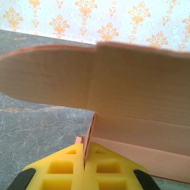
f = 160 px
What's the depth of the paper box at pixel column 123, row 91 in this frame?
Estimated at 6 centimetres.
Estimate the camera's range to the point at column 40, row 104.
About 23 centimetres.
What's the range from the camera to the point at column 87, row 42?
47 centimetres, roughly.
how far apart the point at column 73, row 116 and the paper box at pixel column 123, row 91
The distance is about 18 centimetres.
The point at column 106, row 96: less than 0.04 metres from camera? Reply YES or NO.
NO
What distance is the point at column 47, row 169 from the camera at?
6 centimetres from the camera.
